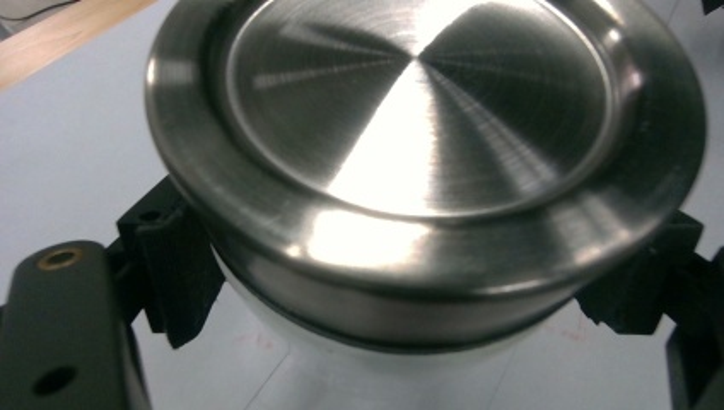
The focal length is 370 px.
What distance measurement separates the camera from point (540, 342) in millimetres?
185

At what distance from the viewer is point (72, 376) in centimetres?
4.8

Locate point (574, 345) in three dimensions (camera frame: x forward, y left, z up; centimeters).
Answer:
(18.4, -10.8, -7.1)

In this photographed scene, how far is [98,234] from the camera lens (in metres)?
0.216

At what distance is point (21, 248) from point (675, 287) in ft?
0.956

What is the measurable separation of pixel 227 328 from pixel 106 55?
25.8cm

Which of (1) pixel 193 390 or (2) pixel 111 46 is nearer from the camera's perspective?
(1) pixel 193 390

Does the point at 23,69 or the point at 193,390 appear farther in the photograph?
the point at 23,69

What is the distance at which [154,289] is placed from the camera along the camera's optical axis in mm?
74

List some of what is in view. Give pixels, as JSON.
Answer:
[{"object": "metal-lidded jar", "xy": [419, 171]}]

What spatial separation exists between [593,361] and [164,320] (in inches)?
7.65

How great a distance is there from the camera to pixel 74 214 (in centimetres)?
22.3

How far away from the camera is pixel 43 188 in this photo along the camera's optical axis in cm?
23.3

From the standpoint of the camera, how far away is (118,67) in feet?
0.959

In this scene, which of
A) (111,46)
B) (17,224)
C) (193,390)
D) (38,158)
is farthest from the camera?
(111,46)

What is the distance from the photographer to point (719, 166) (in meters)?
0.245

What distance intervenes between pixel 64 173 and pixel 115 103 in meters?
0.065

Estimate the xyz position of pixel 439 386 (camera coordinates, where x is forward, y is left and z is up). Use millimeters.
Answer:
(175, -38, -87)
